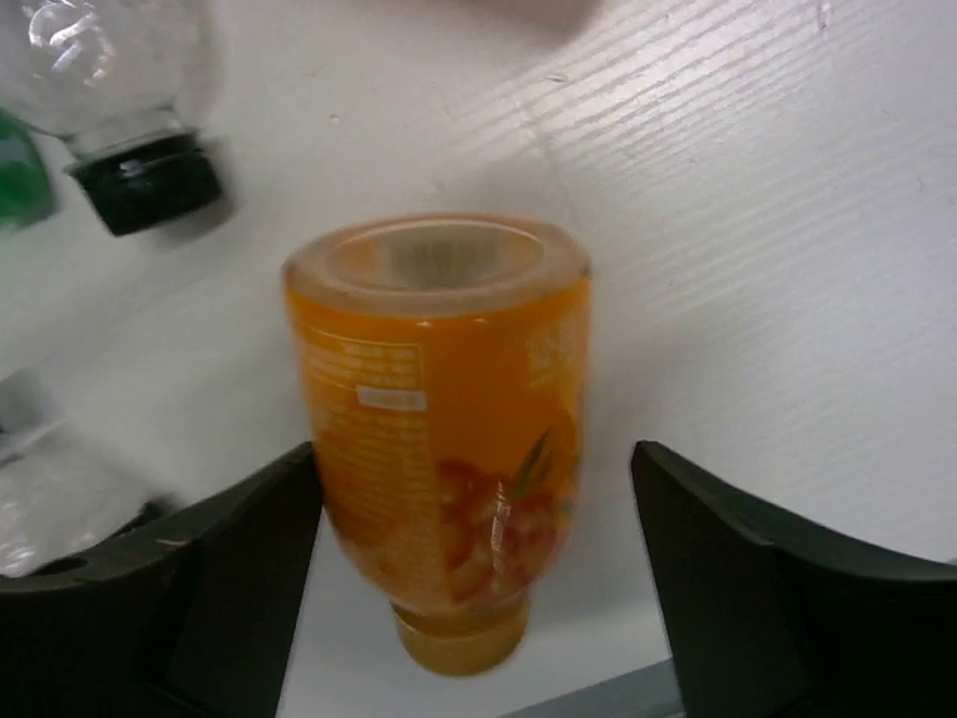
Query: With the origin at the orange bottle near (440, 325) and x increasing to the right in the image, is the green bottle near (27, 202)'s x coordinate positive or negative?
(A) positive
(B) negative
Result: (B) negative
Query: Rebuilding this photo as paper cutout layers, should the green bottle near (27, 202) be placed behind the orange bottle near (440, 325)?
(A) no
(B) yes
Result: (B) yes
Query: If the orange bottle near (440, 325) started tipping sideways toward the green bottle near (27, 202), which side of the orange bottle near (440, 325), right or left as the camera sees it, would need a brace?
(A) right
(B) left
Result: (B) left
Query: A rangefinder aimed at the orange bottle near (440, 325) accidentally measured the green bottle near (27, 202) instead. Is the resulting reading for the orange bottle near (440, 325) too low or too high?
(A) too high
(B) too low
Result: (A) too high
